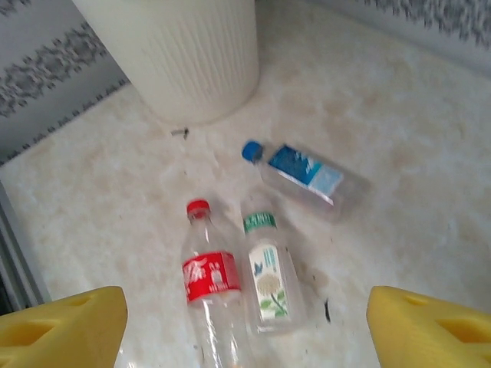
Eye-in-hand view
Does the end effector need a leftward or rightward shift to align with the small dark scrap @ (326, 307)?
right
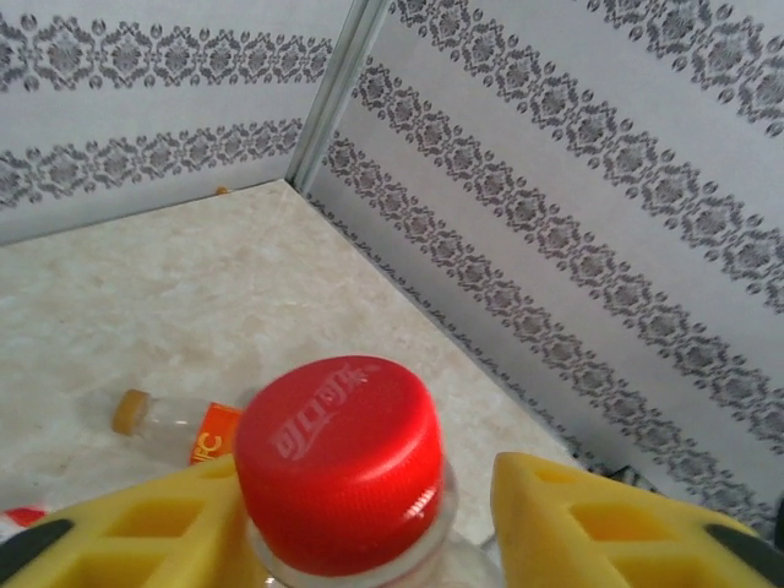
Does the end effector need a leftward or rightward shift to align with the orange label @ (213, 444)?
left
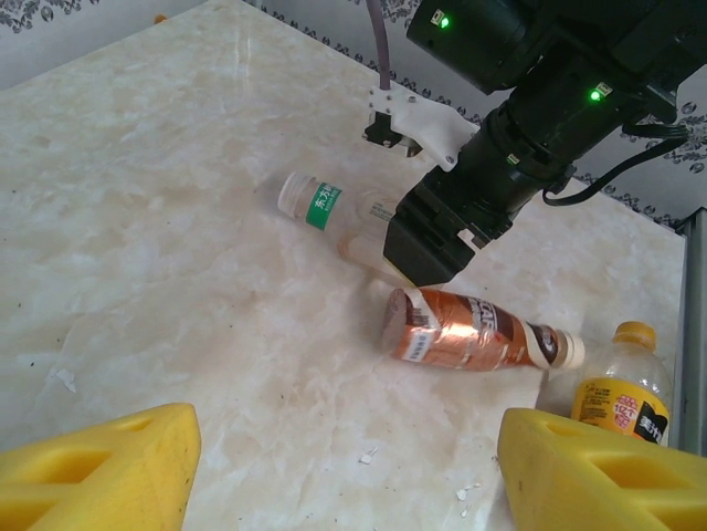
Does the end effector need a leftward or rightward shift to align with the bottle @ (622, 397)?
right
